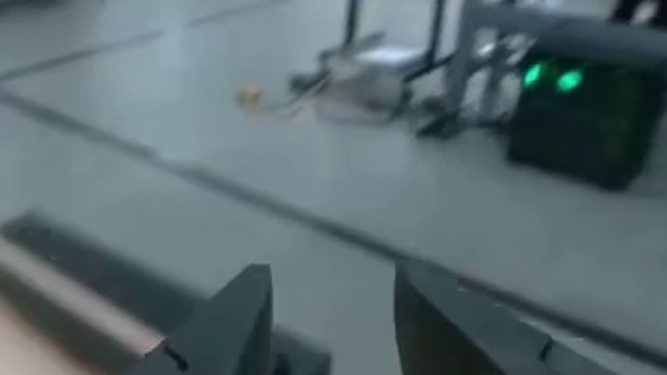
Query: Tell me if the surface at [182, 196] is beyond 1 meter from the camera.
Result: yes
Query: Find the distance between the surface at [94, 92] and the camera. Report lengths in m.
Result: 3.02 meters
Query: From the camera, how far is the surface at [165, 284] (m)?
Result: 0.91 meters
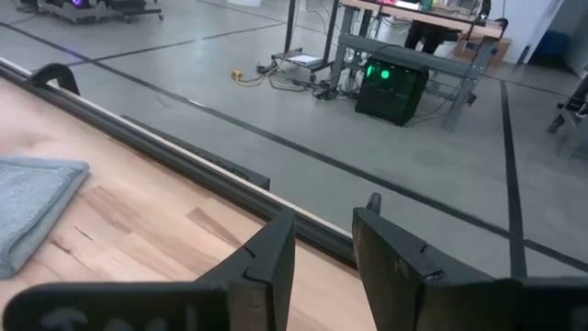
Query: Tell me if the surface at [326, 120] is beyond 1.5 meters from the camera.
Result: yes
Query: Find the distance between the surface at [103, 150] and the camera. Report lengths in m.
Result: 0.41 meters
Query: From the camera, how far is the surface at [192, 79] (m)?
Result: 2.78 meters
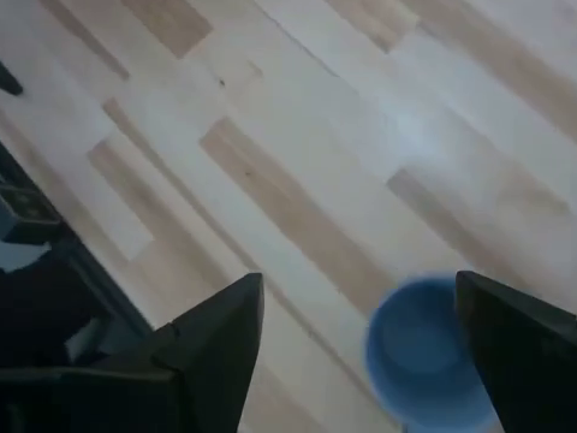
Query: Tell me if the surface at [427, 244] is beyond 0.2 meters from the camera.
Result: yes
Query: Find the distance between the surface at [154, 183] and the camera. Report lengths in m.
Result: 0.37 meters
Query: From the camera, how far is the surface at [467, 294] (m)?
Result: 0.09 meters
